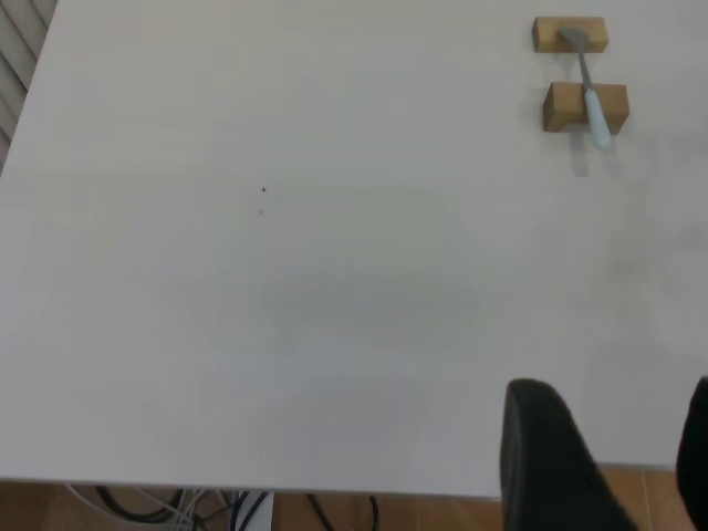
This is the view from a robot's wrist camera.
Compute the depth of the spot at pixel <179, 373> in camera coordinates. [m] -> approx. 0.492 m
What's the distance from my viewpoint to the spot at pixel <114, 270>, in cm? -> approx. 52.9 cm
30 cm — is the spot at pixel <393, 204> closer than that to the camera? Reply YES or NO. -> NO
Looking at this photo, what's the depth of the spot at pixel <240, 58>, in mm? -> approx. 621 mm
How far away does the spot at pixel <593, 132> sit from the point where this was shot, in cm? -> approx. 54.1 cm
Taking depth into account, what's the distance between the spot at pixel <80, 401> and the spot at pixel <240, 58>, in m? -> approx. 0.330 m
